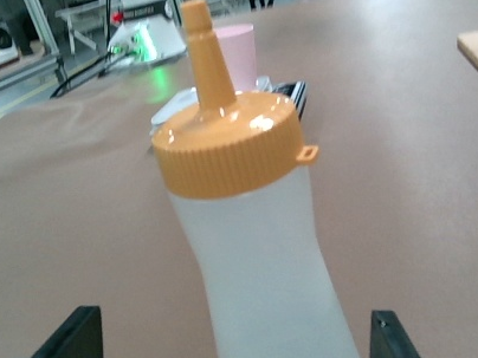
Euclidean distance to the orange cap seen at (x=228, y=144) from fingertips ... 2.6 in
